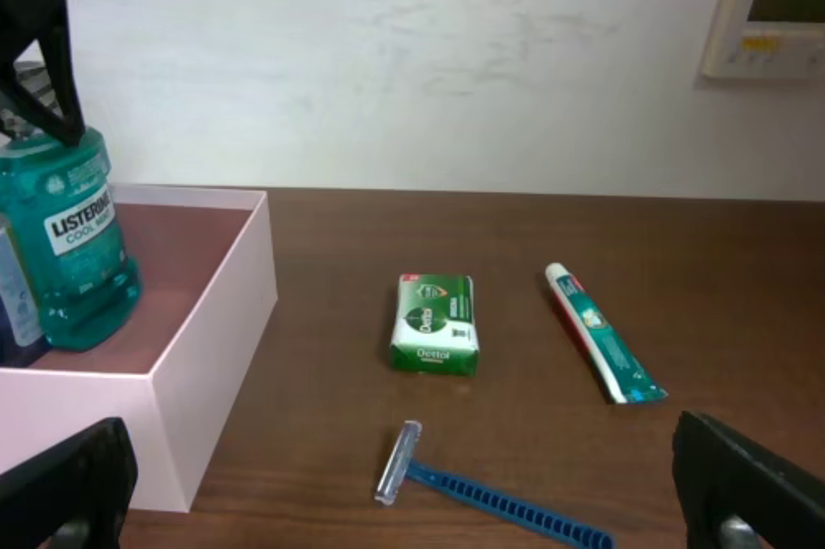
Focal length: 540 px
(1) Is the 4.3in finger gap too small to fit the soap box located at (x=436, y=337)?
A. No
B. Yes
Solution: A.
(2) In the frame, which way do you look from the soap box located at (x=436, y=337) to find the teal mouthwash bottle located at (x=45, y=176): down or up?
A. down
B. up
Solution: B.
(3) Imagine someone sliding the soap box located at (x=436, y=337) over to the teal mouthwash bottle. Right or left, in the image?
A. right
B. left
Solution: B.
